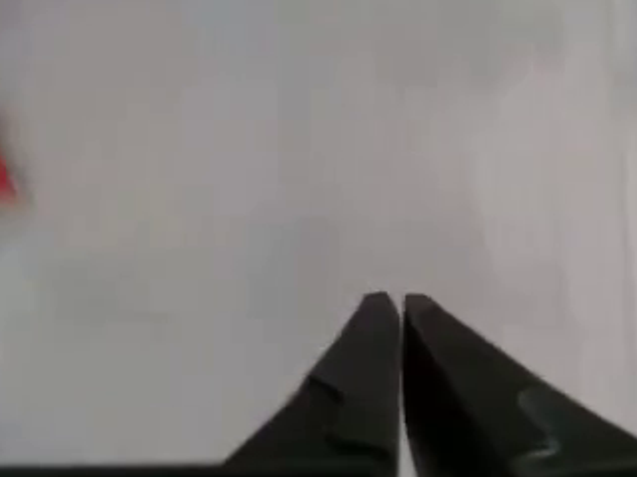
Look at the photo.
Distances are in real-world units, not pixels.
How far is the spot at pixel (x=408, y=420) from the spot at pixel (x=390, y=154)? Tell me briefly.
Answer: Estimated: 20.2 centimeters.
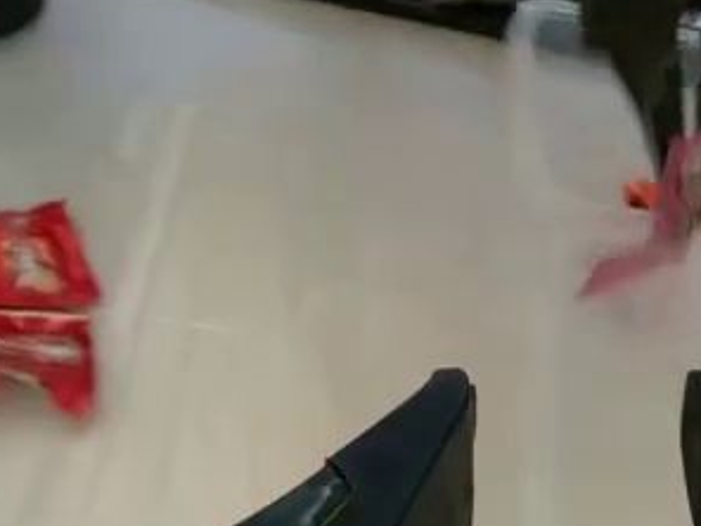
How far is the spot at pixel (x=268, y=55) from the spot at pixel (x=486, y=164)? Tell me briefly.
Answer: Estimated: 19.8 centimeters.
